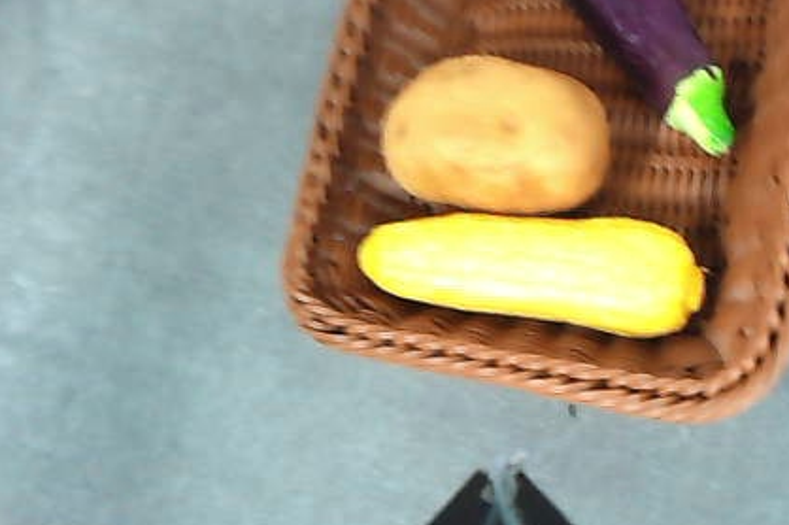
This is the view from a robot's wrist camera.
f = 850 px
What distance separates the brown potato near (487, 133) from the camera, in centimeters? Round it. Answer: 31 cm
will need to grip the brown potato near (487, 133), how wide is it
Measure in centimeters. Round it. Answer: 5 cm
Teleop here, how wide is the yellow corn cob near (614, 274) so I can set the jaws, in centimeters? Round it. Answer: 4 cm
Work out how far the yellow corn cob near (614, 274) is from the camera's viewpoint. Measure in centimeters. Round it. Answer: 30 cm
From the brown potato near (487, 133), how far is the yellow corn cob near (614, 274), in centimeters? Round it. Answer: 7 cm
